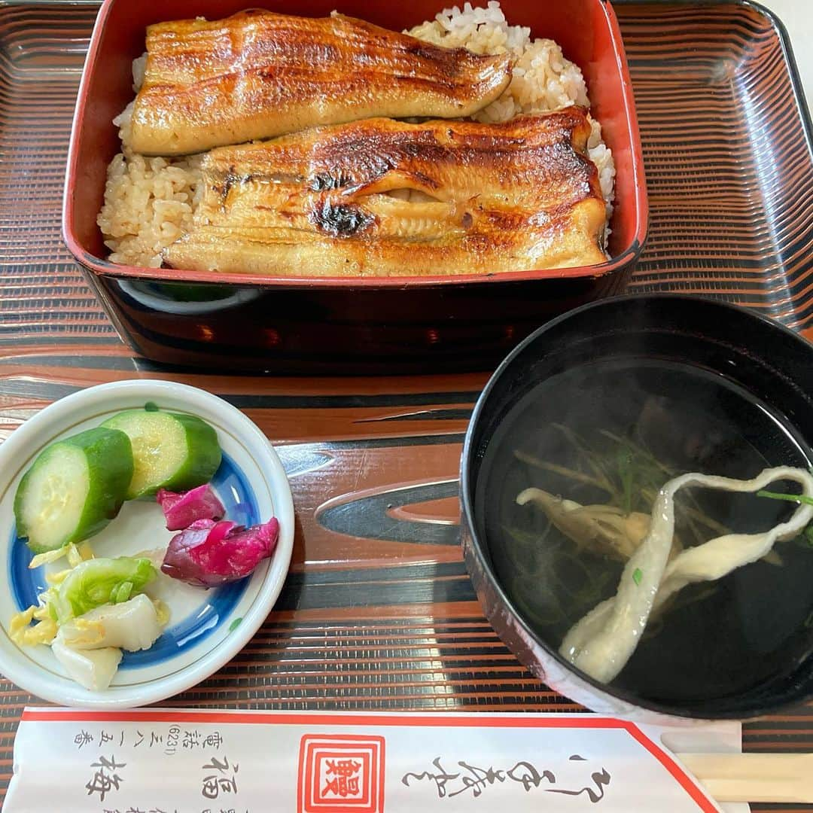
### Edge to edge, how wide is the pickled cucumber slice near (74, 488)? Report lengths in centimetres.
about 2.7 cm

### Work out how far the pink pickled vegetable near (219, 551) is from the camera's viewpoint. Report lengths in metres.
about 0.301 m

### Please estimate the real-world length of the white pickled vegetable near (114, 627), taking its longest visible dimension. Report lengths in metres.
about 0.027 m

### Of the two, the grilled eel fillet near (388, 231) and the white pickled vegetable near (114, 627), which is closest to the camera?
the white pickled vegetable

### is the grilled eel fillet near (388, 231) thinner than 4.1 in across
yes

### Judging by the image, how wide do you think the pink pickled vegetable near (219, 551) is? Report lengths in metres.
about 0.018 m

